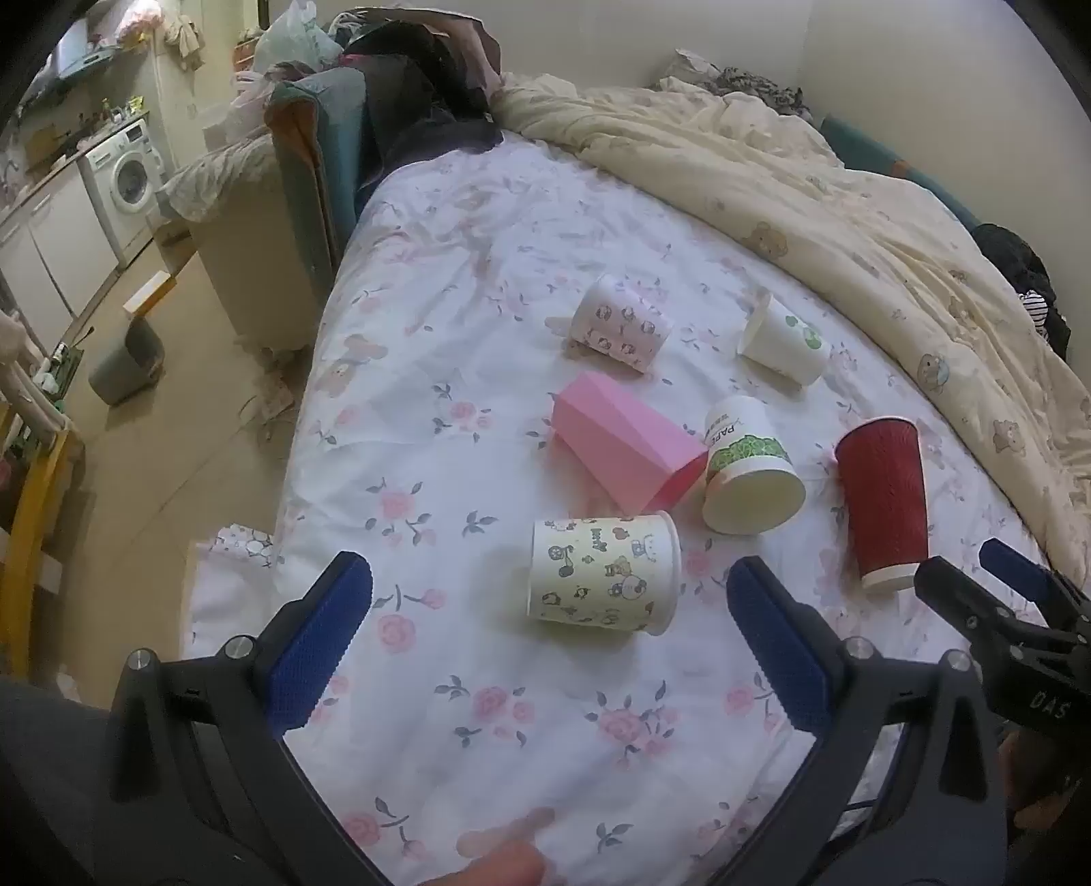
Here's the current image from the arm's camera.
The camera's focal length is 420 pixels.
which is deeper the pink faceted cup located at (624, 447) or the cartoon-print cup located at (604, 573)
Looks like the pink faceted cup.

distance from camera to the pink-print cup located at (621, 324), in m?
Approximately 0.316m.

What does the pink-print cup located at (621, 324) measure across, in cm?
Looks like 7.1cm.

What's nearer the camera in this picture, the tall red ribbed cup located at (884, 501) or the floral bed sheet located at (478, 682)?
The floral bed sheet, I think.

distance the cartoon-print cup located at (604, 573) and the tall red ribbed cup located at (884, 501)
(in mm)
Just about 233mm.

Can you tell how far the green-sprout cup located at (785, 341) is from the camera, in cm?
34.0cm from the camera.

